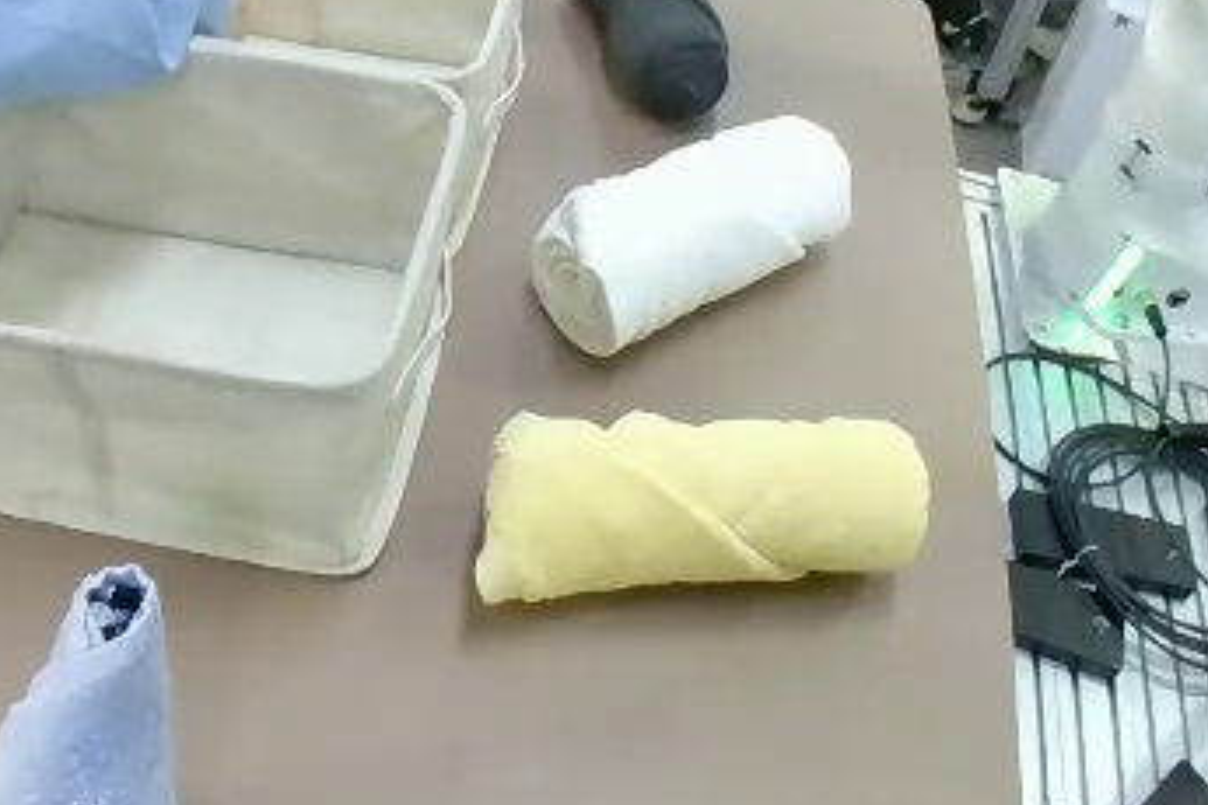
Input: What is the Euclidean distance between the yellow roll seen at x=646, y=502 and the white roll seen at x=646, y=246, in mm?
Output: 173 mm
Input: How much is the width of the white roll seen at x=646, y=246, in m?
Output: 0.087 m
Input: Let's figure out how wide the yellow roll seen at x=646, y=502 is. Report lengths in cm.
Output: 7.3 cm
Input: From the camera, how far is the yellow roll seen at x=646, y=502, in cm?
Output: 57.3 cm
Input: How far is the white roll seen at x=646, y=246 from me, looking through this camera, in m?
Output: 0.674 m
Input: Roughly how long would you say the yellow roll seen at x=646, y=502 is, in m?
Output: 0.214 m
